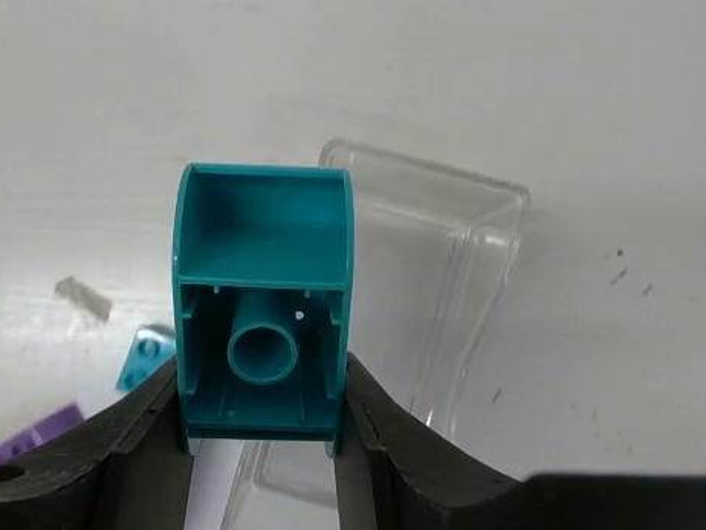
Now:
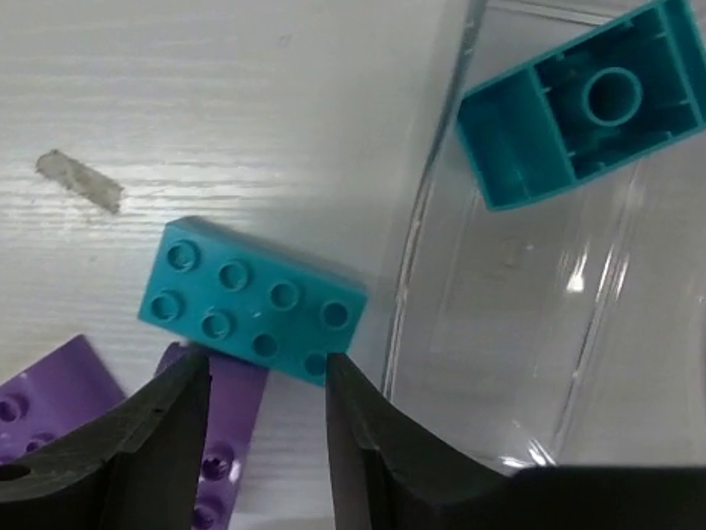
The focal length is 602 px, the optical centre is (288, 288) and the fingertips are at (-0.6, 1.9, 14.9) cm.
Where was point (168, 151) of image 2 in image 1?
[145, 281]
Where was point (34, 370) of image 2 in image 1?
[40, 424]
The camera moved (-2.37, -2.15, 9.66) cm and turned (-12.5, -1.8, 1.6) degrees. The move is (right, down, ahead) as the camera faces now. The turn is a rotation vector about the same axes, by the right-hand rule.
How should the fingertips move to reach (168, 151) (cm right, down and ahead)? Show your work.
Match in image 1: (145, 281)
Lens distortion: small, but the point shifts too little to triangulate reliably
Depth ~ 18.9 cm
Right of the camera = (x - centre x) * depth / focal length = (168 - 288) * 18.9 / 602 = -3.8 cm
Down from the camera = (y - centre y) * depth / focal length = (151 - 288) * 18.9 / 602 = -4.3 cm
Offset = (right, down, depth) - fingertips = (-3.8, -4.3, 18.9) - (-0.6, 1.9, 14.9) = (-3.2, -6.2, 4.0) cm
Would closing now pinch that exact spot? no
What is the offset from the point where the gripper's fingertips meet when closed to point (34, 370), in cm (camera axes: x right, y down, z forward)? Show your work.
Match in image 1: (40, 424)
Lens distortion: small
Without the rotation = (40, 424) rotated by (12.5, 1.8, -1.6) degrees = (70, 296)
Parallax in y = 296 - 370 = -74 px
Pixels from centre = 296 - 288 = 8 px
Depth = (focal length * move down - pixels from centre * move ahead) / parallax = (602 * (-2.15) - 8 * 9.66) / (-74) = (-1294.3 - 77.28) / (-74) = -1371.58 / (-74) = 18.5 cm
Right of the camera = (x - centre x) * depth / focal length = (34 - 288) * 18.5 / 602 = -7.8 cm
Down from the camera = (y - centre y) * depth / focal length = (370 - 288) * 18.5 / 602 = 2.5 cm
Offset = (right, down, depth) - fingertips = (-7.8, 2.5, 18.5) - (-0.6, 1.9, 14.9) = (-7.2, 0.6, 3.6) cm
Would closing now pinch that exact spot? no
